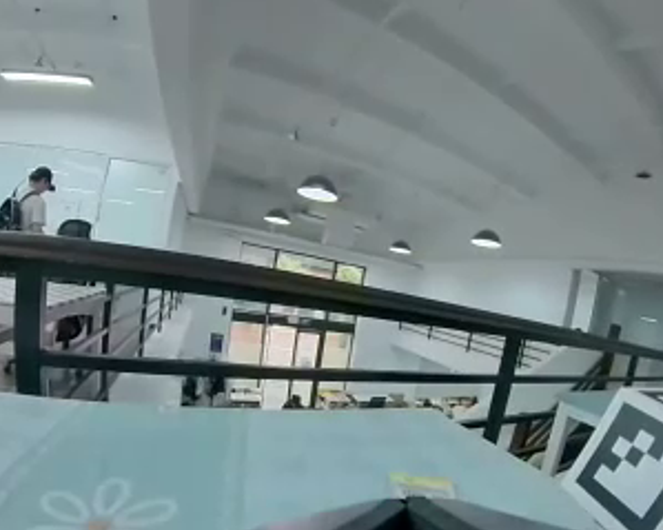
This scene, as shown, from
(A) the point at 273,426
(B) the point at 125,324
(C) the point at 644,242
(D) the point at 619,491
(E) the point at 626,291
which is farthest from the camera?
(E) the point at 626,291

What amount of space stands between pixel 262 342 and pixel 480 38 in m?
5.68

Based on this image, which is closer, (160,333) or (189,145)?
(189,145)

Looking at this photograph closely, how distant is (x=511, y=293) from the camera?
558.4 centimetres

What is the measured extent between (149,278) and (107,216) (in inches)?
171.28

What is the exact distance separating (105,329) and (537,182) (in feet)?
19.96

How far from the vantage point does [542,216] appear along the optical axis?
17.231 feet

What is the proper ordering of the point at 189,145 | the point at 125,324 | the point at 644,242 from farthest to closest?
the point at 644,242 > the point at 189,145 > the point at 125,324

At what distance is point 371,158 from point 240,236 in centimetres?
273.2

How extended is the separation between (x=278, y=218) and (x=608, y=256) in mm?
5655

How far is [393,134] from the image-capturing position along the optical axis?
187.20 inches

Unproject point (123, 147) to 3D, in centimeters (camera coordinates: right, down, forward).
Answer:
(-273.7, -160.5, 425.4)

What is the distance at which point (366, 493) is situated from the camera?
34.9 cm

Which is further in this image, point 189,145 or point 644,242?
point 644,242

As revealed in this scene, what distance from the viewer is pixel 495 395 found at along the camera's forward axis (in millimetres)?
1065

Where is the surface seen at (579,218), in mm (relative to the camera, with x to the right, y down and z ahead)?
(4045, -973, 4698)

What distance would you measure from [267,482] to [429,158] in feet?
17.89

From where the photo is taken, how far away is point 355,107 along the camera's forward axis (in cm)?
428.4

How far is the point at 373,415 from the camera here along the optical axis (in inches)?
24.79

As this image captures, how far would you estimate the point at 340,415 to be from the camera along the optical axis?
1.986ft

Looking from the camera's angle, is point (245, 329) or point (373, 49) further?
point (245, 329)

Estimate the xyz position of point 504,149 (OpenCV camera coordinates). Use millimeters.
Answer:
(2410, -1779, 4461)

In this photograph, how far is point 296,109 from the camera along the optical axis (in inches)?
178.83
